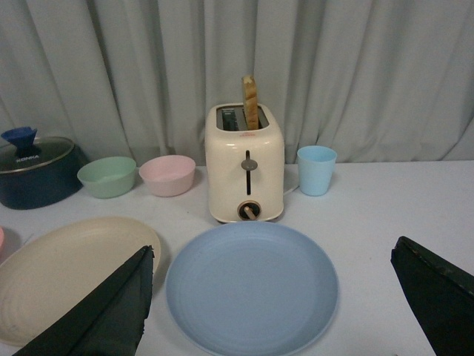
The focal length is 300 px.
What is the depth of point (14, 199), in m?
0.556
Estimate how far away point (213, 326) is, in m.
0.346
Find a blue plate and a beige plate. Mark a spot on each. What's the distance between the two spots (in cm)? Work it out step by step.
Blue plate: pixel (252, 287), depth ≈ 39.5 cm
Beige plate: pixel (67, 274), depth ≈ 42.1 cm
Difference across the image ≈ 26.6 cm
Depth difference = 42.1 − 39.5 = 2.6 cm
Distance = √(difference across the image² + depth difference²) = √(26.6² + 2.6²) = 26.7 cm
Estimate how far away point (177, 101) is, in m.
0.599
